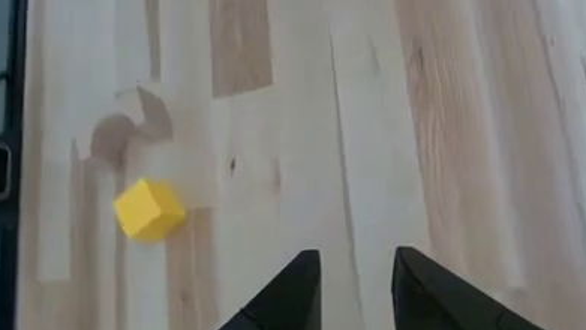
- The spot at (x=243, y=107) — depth? Report lengths in meters. Roughly is fine. Answer in a sentence.
- That's 0.34 m.
- Which one is closer to the lens, the spot at (x=159, y=68) or the spot at (x=384, y=243), in this image? Tell me briefly.
- the spot at (x=384, y=243)
- Give me the range from the camera to the spot at (x=179, y=44). Report lengths in meters. Roughly is fine. Tell me briefly.
- Roughly 0.37 m.
